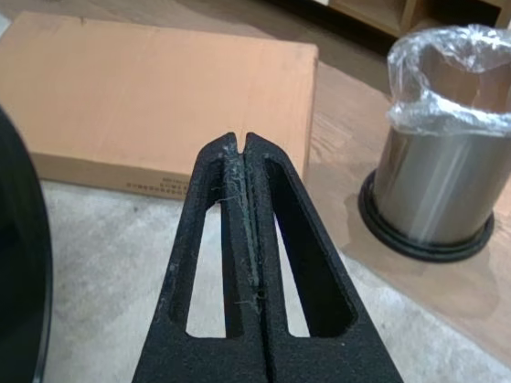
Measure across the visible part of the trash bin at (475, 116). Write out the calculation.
Actual size ≈ 37.6 cm
Opposite edges: (446, 261), (494, 29)
Size in pixels = √((494 - 446)² + (261 - 29)²) = 237 px
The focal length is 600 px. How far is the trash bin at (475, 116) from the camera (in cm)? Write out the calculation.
Distance from the camera = focal length × actual size / size in pixels = 600 × 37.6 / 237 = 95.2 cm
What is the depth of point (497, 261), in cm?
99.6
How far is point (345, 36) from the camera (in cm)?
147.7
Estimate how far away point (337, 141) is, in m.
1.225
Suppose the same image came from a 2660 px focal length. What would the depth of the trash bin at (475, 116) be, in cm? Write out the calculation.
Distance from the camera = focal length × actual size / size in pixels = 2660 × 37.6 / 237 = 422.0 cm
